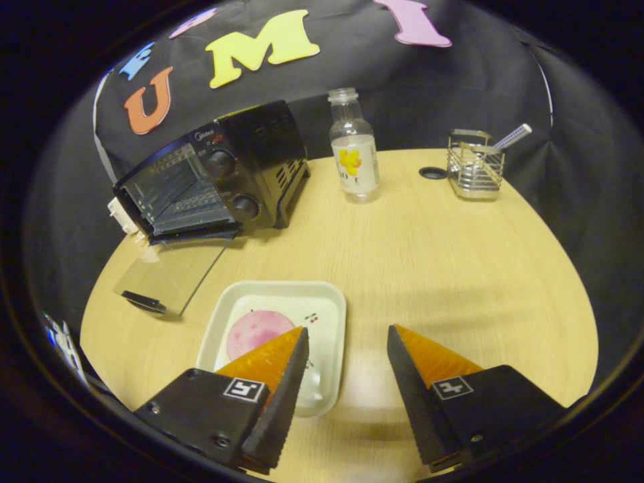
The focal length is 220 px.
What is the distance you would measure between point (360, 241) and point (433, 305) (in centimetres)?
12.7

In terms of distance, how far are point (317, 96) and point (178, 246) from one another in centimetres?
53.2

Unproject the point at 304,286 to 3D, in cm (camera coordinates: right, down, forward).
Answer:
(-1.9, 5.2, 21.9)

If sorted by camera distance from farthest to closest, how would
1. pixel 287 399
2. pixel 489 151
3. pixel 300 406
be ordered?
pixel 489 151 > pixel 300 406 > pixel 287 399

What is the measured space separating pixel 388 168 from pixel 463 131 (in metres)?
0.182

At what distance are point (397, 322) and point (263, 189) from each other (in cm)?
23.7

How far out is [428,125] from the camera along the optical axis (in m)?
0.456

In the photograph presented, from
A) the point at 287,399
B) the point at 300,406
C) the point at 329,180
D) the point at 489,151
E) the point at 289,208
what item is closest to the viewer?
the point at 287,399

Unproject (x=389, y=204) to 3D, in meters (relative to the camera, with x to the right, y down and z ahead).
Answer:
(0.101, -0.065, 0.311)

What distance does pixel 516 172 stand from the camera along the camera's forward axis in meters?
0.460

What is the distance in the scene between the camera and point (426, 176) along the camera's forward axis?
0.346 metres

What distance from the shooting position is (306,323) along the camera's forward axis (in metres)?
0.197

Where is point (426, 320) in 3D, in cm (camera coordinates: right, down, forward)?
(9.3, 8.2, 16.7)

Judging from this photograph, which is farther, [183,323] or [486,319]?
[183,323]

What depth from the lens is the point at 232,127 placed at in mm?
203

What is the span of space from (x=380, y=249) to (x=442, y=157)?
341mm

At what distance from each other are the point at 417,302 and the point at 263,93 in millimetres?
657

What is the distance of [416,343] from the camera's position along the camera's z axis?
0.342ft

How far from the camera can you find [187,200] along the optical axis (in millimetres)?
443

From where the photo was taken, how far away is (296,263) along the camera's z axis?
0.266 meters

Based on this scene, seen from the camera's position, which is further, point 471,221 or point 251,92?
point 251,92

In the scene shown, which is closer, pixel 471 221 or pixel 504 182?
pixel 471 221

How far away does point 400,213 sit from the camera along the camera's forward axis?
28.8 centimetres
